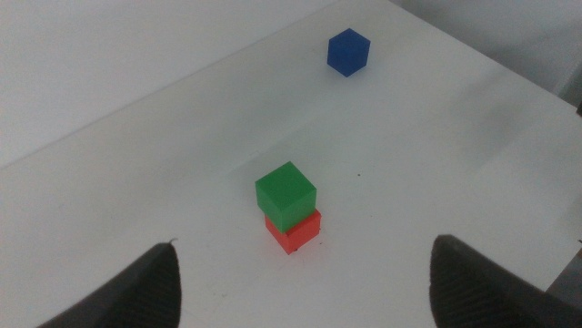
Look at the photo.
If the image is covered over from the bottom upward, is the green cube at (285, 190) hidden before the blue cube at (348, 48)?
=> yes
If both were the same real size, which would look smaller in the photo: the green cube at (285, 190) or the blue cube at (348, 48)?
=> the blue cube
